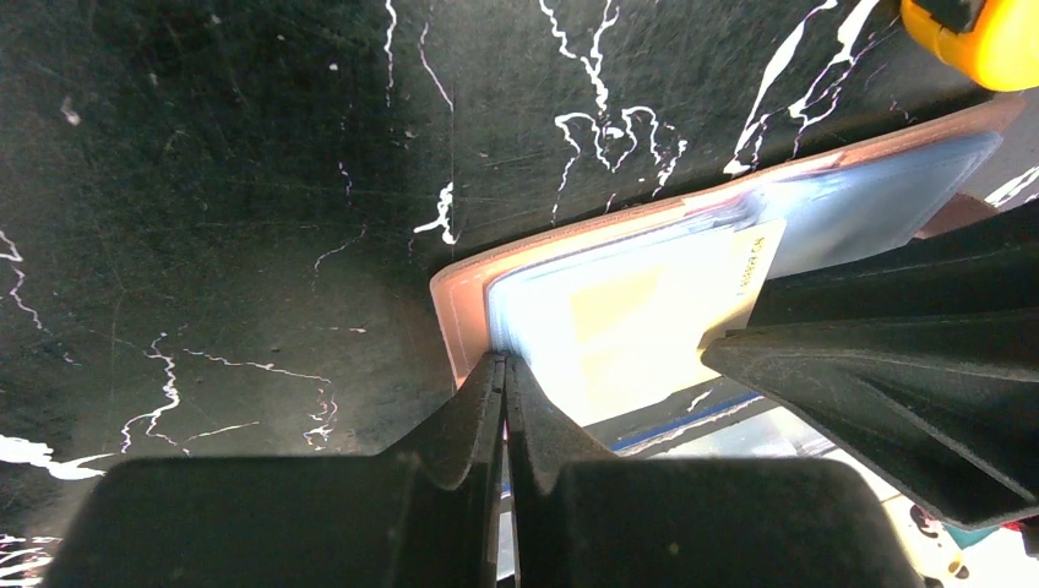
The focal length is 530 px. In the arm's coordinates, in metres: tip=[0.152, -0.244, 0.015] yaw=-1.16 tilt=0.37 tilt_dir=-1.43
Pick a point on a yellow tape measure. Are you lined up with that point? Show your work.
Yellow tape measure: pixel (983, 39)
Spot straight below the gripper: (497, 351)
Gap right in the image ≈ 0.075 m
Gap up in the image ≈ 0.088 m
Image right, in the arm's axes = (cos(yaw), sin(yaw)) = (cos(-1.16), sin(-1.16)) = (0.399, -0.917)
Image up, in the arm's axes = (-sin(yaw), cos(yaw)) = (0.917, 0.399)
Move = gap right · image right + gap up · image up = 0.075 · (0.399, -0.917) + 0.088 · (0.917, 0.399) = (0.111, -0.034) m
Goal = tip + move = (0.152, -0.244) + (0.111, -0.034) = (0.263, -0.278) m
Length of the move = √(0.111² + (-0.034)²) = 0.116 m
Lined up (within 0.02 m)? 0.116 ≥ 0.02, so no
